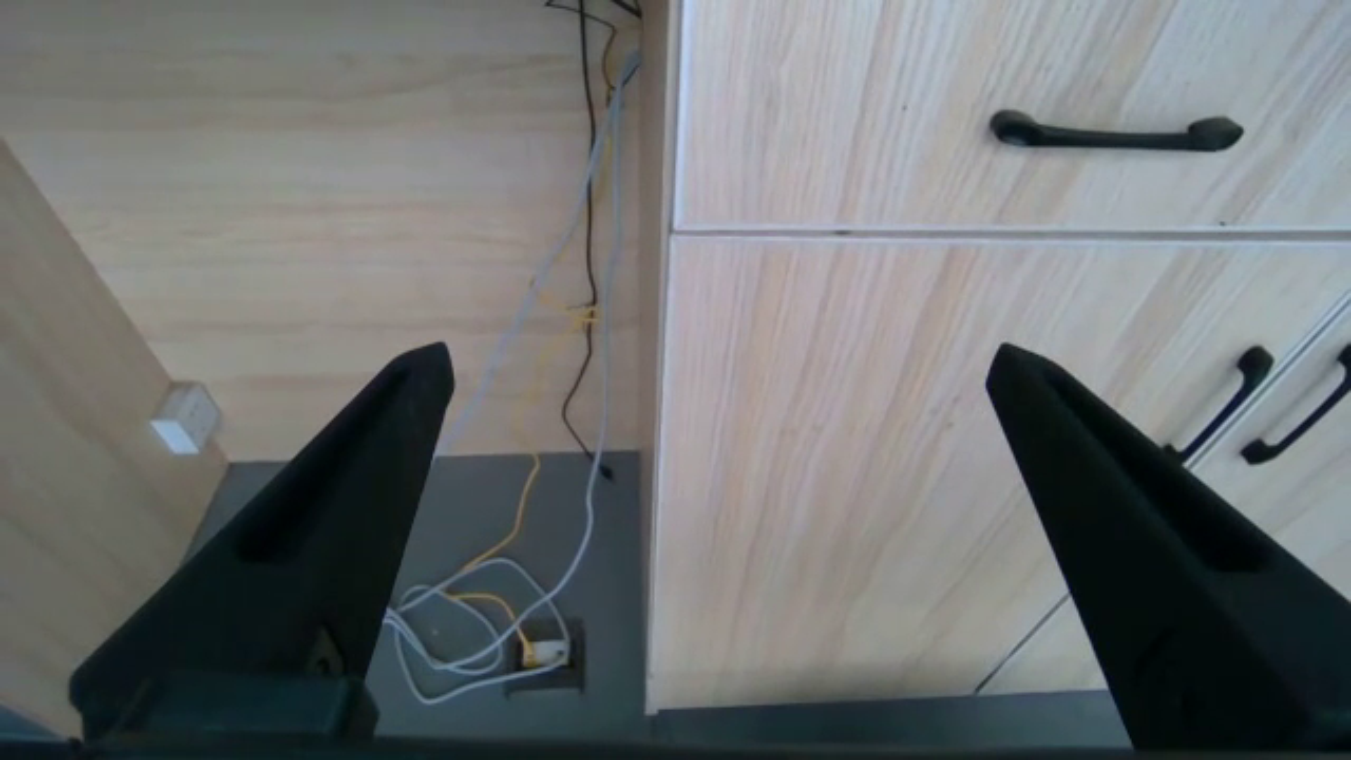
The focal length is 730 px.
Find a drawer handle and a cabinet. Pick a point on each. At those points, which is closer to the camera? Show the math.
Drawer handle: at (1115, 134), depth ≈ 32.5 cm
Cabinet: at (845, 465), depth ≈ 52.4 cm
Compare the depths: 32.5 < 52.4
Answer: drawer handle
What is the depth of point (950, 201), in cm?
36.3
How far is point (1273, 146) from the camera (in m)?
0.345
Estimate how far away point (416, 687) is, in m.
1.067
